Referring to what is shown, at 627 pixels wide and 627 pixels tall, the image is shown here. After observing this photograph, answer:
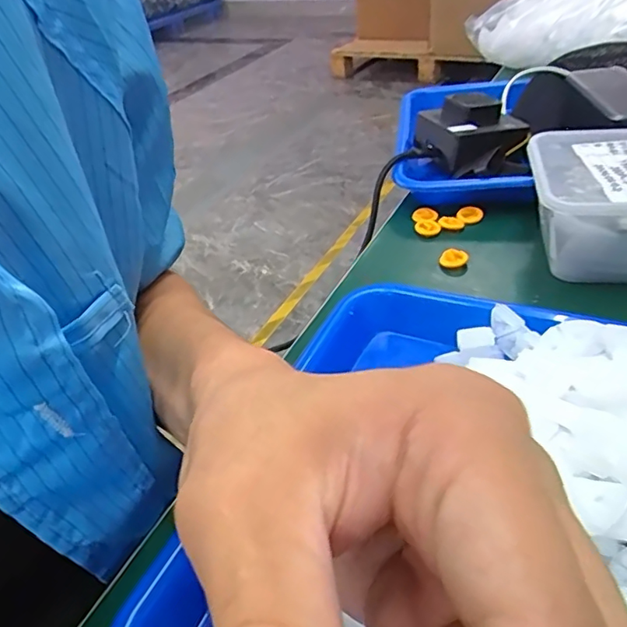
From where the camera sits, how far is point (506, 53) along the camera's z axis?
712 mm

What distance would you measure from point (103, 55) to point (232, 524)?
183 millimetres

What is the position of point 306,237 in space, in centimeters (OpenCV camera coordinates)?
(-2.0, -24.0, 173.7)

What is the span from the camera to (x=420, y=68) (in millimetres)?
2629

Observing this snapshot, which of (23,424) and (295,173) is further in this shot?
(295,173)

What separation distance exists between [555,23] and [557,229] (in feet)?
1.456

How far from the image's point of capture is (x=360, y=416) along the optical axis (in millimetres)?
109

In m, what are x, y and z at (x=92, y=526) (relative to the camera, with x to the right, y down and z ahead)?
(-0.089, 0.085, 0.218)

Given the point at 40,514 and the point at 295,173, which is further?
the point at 295,173

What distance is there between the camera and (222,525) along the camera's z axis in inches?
3.67

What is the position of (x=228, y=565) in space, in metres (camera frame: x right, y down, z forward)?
(-0.014, 0.041, 0.088)

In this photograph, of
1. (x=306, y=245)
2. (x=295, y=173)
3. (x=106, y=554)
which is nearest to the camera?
(x=106, y=554)

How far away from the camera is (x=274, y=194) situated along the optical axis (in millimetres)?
2073

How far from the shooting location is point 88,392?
16.6 cm

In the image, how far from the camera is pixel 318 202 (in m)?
2.004

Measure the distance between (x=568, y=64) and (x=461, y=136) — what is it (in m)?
0.210

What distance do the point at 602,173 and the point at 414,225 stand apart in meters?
0.137

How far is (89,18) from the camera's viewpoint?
195 mm

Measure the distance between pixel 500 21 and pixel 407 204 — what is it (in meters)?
0.376

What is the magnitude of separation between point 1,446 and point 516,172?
39.5cm

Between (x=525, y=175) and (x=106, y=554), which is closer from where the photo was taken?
(x=106, y=554)

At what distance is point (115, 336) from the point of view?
21.1cm

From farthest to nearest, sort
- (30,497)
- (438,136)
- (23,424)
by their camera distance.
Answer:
(438,136) → (30,497) → (23,424)
